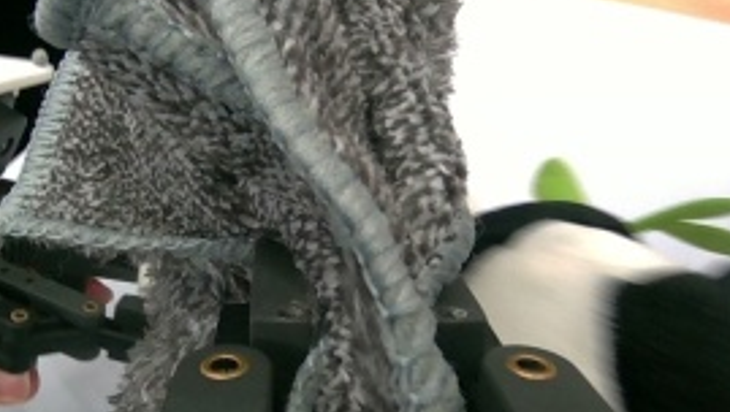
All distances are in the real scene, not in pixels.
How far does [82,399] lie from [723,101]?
0.368 meters

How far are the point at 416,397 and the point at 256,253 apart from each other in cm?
3.6

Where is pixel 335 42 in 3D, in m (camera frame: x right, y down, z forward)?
(-0.005, -0.024, 0.087)

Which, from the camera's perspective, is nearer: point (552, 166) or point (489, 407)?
point (489, 407)

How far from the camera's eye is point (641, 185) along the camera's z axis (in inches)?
11.69

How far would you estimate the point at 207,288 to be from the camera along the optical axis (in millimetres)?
115

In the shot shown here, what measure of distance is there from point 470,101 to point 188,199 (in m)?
0.281

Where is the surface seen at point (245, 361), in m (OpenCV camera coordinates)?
(-0.015, 0.019, 0.071)

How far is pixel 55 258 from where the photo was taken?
212 mm

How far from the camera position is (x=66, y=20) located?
8.3 centimetres

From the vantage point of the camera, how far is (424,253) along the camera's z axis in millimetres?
84

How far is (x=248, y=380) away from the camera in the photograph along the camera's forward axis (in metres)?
0.067

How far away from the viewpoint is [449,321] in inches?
3.19

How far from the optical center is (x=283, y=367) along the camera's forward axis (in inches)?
3.07

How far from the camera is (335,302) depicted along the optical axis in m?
0.082

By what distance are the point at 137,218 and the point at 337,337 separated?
54 mm

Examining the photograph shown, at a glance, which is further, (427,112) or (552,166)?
(552,166)

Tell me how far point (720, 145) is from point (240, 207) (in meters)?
0.274

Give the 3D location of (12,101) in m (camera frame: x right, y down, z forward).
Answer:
(-0.127, -0.038, 0.200)

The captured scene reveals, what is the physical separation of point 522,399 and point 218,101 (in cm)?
5.7

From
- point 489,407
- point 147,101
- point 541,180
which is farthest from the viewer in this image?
point 541,180

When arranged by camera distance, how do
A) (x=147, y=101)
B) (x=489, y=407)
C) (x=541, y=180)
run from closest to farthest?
(x=489, y=407) < (x=147, y=101) < (x=541, y=180)
